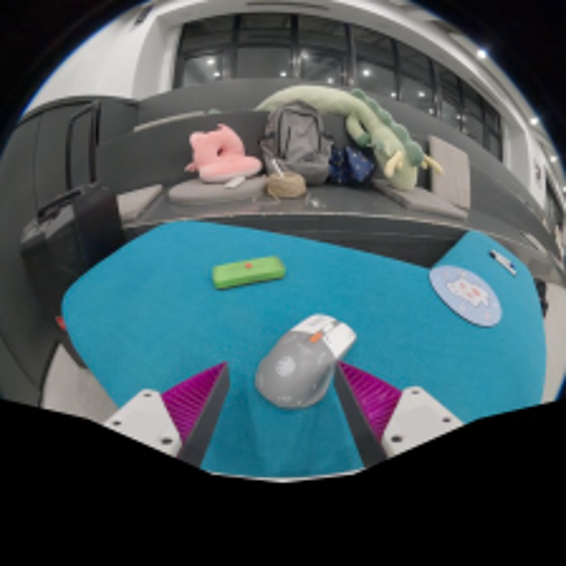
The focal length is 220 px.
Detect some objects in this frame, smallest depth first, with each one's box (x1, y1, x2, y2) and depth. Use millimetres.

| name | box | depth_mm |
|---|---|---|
| gray computer mouse | [255, 316, 356, 409] | 182 |
| green case | [212, 255, 286, 288] | 342 |
| gray cushion | [116, 184, 162, 222] | 641 |
| gray cushion | [169, 174, 265, 205] | 763 |
| gray backpack | [260, 101, 334, 184] | 844 |
| gray cushion | [371, 179, 467, 220] | 850 |
| green dinosaur plush toy | [258, 86, 442, 190] | 855 |
| pink plush neck pillow | [184, 124, 263, 182] | 917 |
| dark blue bag | [328, 147, 374, 184] | 945 |

